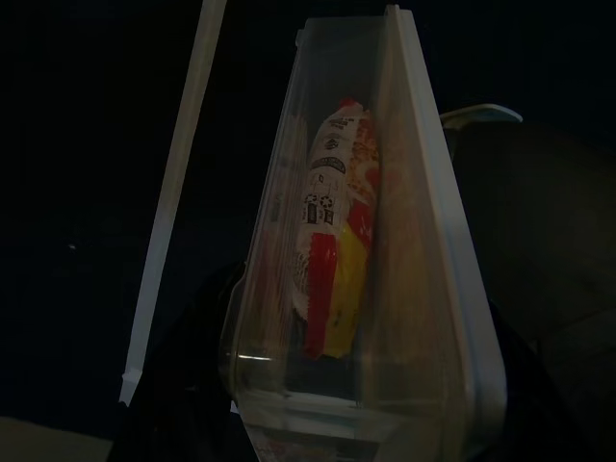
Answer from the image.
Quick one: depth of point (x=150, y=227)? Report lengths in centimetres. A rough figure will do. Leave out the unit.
60
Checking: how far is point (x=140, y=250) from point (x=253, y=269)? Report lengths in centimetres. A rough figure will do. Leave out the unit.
56
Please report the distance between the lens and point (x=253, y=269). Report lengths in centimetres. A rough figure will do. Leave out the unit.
10
